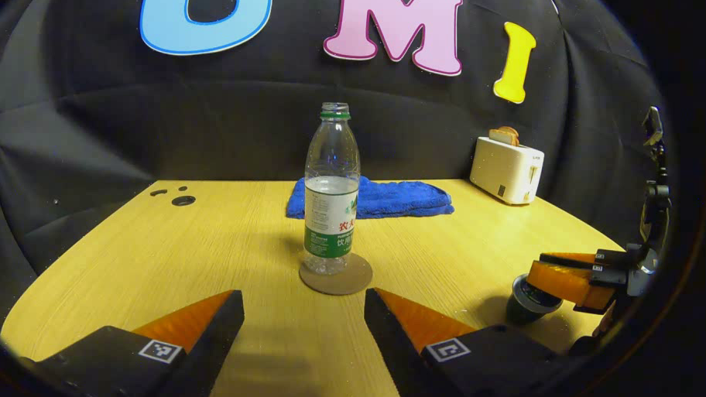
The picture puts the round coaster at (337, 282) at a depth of 29.8cm.
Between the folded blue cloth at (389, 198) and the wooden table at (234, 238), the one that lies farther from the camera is the folded blue cloth.
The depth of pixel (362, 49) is 42.8cm.
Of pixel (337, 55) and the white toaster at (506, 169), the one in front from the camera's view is pixel (337, 55).
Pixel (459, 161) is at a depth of 68.5cm.
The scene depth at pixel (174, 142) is 43.8cm.
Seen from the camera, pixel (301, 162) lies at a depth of 55.9cm.
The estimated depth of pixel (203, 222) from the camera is 37.9cm.
